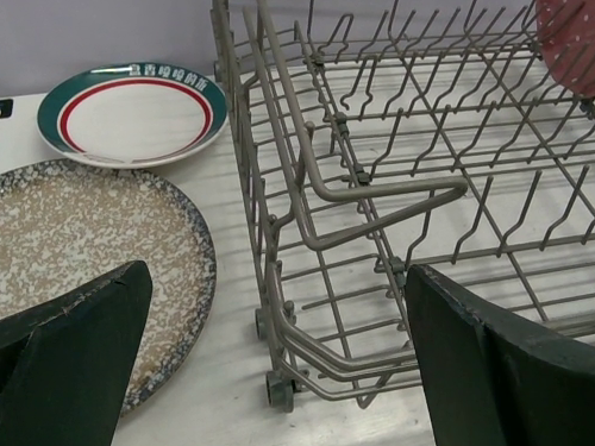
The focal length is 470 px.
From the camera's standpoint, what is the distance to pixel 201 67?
1.929ft

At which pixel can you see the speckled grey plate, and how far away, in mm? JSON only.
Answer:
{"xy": [29, 252], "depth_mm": 410}

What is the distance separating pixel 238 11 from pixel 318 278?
336 mm

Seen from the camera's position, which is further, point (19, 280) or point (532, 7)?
point (532, 7)

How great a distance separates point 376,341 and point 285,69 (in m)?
0.247

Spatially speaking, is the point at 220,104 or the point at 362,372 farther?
the point at 220,104

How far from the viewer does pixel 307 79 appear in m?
0.565

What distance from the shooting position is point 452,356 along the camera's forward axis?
4.12 inches

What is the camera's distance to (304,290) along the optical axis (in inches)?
16.05

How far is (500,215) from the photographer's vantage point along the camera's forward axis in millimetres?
479

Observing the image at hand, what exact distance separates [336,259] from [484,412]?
341 mm

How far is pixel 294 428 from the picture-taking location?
34.6 cm

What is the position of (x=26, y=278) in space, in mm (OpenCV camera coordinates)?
(-232, 48, 394)

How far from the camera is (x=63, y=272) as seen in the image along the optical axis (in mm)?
400

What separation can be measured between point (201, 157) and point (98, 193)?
112 mm

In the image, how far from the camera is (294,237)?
0.437m

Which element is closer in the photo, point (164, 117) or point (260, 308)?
point (260, 308)

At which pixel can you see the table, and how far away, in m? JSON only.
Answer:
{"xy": [206, 431], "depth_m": 0.340}

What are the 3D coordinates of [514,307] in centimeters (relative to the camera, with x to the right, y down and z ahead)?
(19.3, 7.5, 41.5)
